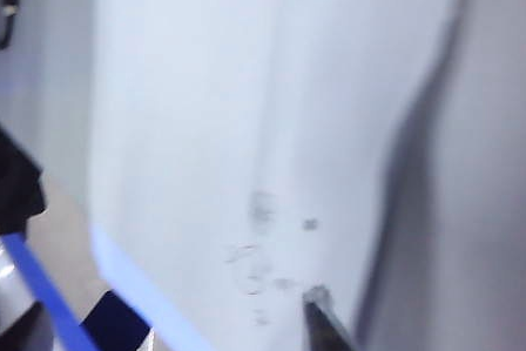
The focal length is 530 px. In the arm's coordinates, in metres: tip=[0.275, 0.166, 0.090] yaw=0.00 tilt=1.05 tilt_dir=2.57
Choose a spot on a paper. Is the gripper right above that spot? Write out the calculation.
Paper: at (255, 53)
Where the gripper would land: (417, 243)
Gap right in the picture ≈ -0.063 m
Gap up in the picture ≈ 0.048 m
Picture right, in the arm's axes = (cos(yaw), sin(yaw)) = (cos(0.00), sin(0.00)) = (1.000, 0.000)
Picture up, in the arm's axes = (-sin(yaw), cos(yaw)) = (0.000, 1.000)
Move = gap right × picture right + gap up × picture up = -0.063 × (1.000, 0.000) + 0.048 × (0.000, 1.000) = (-0.063, 0.048) m
Goal = tip + move = (0.275, 0.166) + (-0.063, 0.048) = (0.212, 0.214) m
Length of the move = √((-0.063)² + 0.048²) = 0.079 m
Lined up (within 0.02 m)? 0.079 ≥ 0.02, so no
